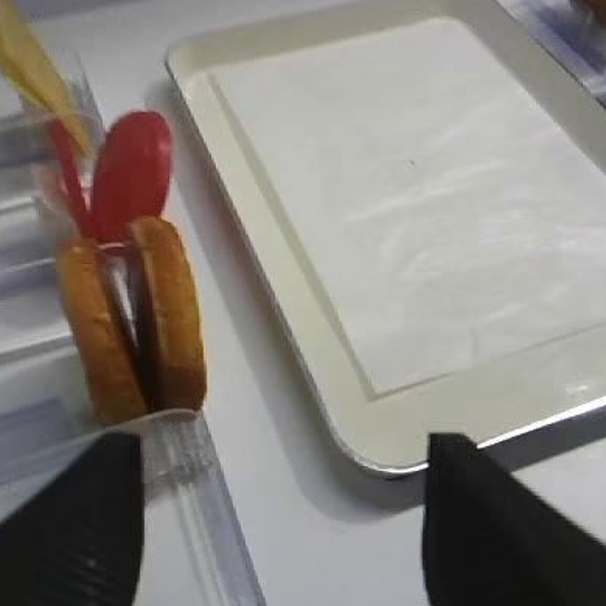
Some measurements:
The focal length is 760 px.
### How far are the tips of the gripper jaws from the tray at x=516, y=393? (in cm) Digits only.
29.5

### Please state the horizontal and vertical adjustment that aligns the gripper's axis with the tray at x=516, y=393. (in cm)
right: 12.2 and down: 11.2

